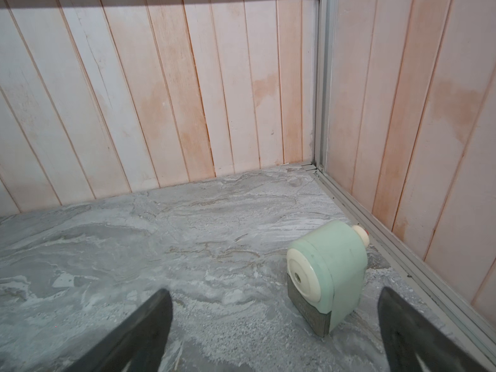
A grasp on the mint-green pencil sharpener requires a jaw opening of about 0.076 meters.
